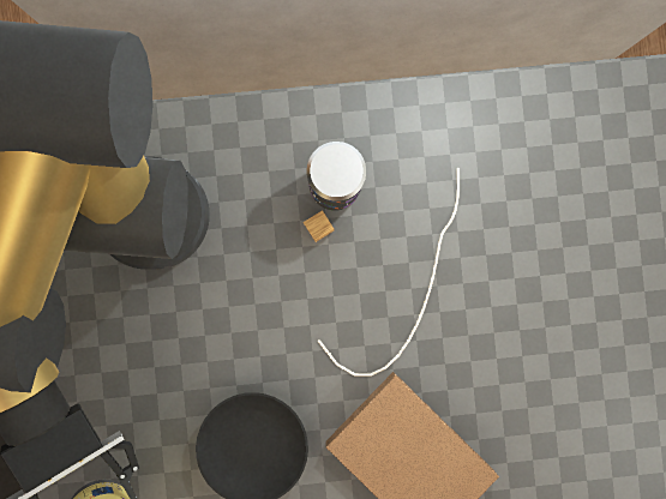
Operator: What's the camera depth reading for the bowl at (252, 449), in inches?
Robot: 30.2
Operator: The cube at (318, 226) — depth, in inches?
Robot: 29.5
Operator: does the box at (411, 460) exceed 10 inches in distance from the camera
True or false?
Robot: true
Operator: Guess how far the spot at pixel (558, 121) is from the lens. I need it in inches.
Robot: 31.0
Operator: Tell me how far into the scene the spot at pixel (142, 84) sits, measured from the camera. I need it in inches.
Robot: 20.0
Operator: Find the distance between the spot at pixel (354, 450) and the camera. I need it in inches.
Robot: 29.2
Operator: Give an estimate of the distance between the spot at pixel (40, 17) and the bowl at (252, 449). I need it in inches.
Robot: 29.2
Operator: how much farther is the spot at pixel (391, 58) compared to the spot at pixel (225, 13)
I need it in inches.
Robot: 11.7
